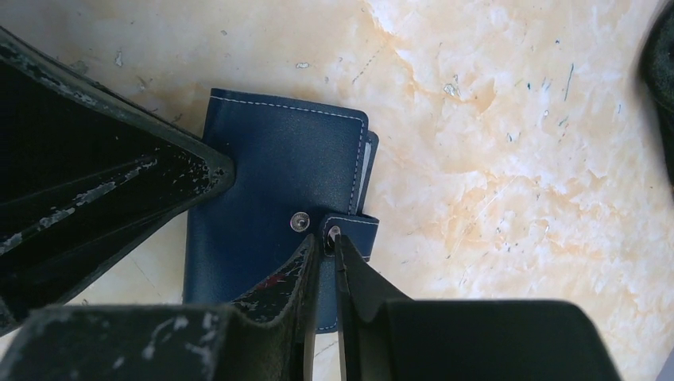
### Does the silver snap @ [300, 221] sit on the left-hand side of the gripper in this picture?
Yes.

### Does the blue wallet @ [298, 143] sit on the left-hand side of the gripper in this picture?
Yes.

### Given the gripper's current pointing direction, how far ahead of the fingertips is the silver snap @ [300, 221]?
0.9 cm.

